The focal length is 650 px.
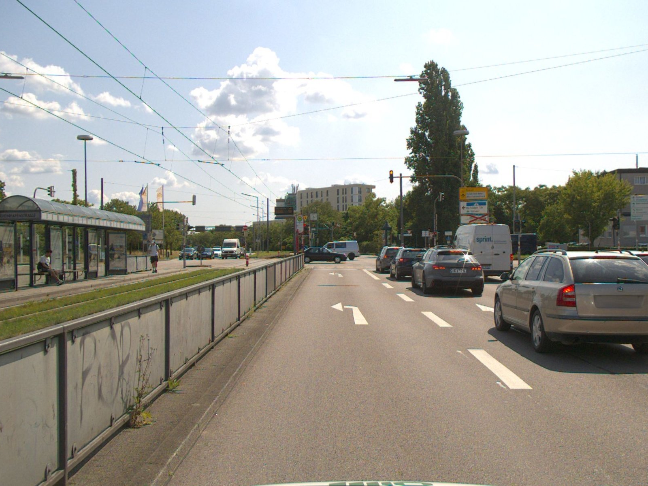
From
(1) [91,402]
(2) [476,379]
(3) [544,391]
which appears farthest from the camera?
(2) [476,379]

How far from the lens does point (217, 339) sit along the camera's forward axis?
9233mm

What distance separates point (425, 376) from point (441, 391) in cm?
87

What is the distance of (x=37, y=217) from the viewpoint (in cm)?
2222

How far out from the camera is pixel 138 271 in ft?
119

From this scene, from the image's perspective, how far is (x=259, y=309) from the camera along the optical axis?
14.6m

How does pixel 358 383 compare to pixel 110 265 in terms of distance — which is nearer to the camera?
pixel 358 383

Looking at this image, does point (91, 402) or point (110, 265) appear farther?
point (110, 265)

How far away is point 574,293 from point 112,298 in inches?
567

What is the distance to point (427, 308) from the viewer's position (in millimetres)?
15687

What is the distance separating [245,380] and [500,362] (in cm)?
343

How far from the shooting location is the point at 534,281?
9.27 metres

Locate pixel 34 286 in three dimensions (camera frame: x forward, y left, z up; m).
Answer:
(24.59, 10.71, -1.52)

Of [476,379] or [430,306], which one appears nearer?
[476,379]

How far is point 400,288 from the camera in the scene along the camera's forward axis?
22.4m

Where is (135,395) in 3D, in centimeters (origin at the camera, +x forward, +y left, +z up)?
(529, 151, -116)

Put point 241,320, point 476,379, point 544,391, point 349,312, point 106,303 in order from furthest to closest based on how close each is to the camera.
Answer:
point 106,303 → point 349,312 → point 241,320 → point 476,379 → point 544,391

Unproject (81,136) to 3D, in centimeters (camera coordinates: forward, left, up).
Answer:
(6496, 2380, 994)

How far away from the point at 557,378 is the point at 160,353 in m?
4.61

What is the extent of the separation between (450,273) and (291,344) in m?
11.5

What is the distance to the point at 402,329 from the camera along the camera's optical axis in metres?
12.2

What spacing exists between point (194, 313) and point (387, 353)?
3012mm

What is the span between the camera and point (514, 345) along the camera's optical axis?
1006 centimetres
